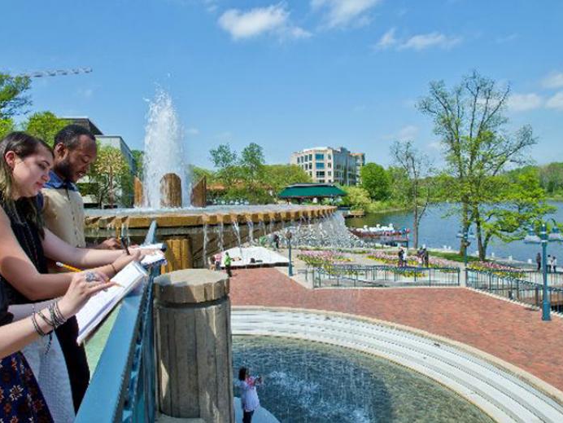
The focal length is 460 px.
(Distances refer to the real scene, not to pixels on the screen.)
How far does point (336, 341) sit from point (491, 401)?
4531 mm

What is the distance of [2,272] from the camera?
2.12m

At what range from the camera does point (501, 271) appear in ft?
70.7

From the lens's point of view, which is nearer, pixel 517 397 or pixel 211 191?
pixel 517 397

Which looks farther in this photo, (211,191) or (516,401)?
(211,191)

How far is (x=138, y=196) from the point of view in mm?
14740

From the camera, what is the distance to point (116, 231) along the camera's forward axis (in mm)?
5622

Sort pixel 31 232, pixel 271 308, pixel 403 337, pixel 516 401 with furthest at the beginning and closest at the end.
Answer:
pixel 271 308
pixel 403 337
pixel 516 401
pixel 31 232

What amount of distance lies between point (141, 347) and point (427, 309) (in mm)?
14653

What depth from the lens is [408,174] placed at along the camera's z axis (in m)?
46.4

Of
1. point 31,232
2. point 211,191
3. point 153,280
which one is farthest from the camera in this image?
point 211,191

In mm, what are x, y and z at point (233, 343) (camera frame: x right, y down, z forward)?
(-1341, 3711, 12842)

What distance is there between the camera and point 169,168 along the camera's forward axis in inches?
798

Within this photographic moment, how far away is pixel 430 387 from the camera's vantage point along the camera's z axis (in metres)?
9.84

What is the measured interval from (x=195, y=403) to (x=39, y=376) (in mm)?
1835

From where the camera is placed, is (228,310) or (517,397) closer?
(228,310)

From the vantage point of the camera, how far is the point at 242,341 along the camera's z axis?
43.3ft

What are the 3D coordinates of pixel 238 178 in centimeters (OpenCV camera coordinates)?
(-592, -461, 6312)

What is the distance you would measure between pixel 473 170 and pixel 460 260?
636cm

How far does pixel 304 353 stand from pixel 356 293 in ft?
21.2

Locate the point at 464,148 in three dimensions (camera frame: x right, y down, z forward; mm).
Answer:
(12810, -4392, 32126)

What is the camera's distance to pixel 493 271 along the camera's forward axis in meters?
20.9

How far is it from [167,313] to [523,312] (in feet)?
47.6
